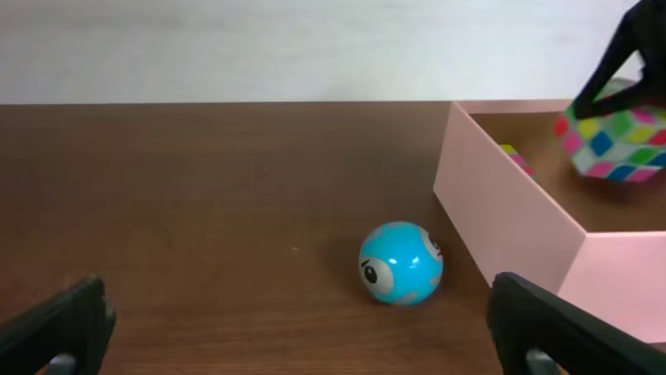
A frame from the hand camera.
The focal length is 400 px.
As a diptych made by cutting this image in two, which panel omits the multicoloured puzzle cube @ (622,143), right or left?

left

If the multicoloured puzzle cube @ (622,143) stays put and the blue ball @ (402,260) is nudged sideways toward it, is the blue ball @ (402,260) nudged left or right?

right

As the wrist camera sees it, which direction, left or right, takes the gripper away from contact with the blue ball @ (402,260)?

left

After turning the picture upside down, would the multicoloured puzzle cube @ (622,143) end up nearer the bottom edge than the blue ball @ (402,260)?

yes

